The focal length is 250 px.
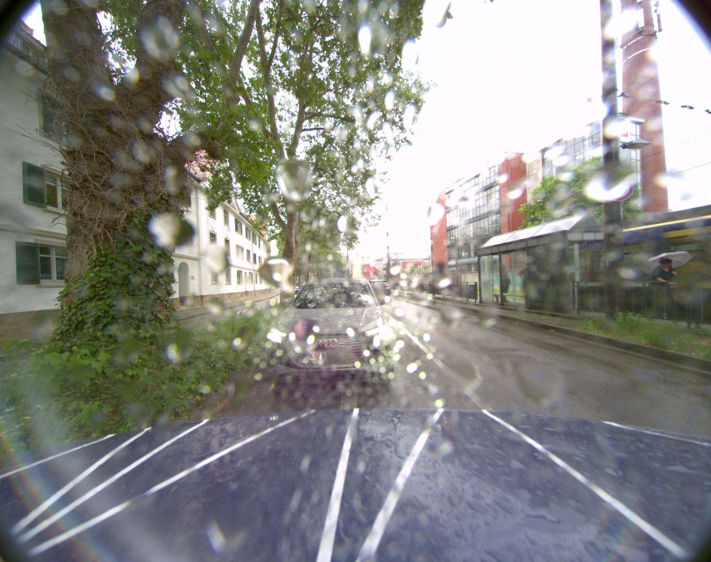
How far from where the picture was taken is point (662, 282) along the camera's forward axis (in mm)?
6404

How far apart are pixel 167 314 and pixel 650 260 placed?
41.3 feet

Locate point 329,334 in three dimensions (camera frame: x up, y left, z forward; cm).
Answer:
(-67, 36, 329)

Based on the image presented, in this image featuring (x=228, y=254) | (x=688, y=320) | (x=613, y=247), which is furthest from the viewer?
(x=228, y=254)

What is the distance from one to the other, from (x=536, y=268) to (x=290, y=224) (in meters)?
9.43

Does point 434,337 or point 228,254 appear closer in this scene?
point 434,337

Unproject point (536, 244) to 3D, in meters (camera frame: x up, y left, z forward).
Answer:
(1.35, -6.22, 8.67)

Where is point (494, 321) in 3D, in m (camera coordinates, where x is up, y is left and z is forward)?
(-1.41, -5.17, 9.40)

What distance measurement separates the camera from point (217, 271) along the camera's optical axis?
22846mm

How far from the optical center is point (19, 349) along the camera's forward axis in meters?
7.44

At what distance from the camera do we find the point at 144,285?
3.15 m

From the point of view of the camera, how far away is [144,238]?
3.17 metres

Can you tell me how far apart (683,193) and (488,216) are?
3401 cm

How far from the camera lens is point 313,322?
3.82 m

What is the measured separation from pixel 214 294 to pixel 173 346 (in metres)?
20.9

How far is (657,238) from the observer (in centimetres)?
752

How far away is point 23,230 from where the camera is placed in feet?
29.6

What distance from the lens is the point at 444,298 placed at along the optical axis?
15.6 meters

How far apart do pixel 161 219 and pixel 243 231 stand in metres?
30.5

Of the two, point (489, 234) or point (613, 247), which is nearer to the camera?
point (613, 247)

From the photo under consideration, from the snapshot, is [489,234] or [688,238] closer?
[688,238]

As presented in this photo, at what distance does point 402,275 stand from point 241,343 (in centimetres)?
4616

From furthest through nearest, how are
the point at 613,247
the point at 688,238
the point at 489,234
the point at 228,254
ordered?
the point at 489,234 > the point at 228,254 > the point at 613,247 > the point at 688,238
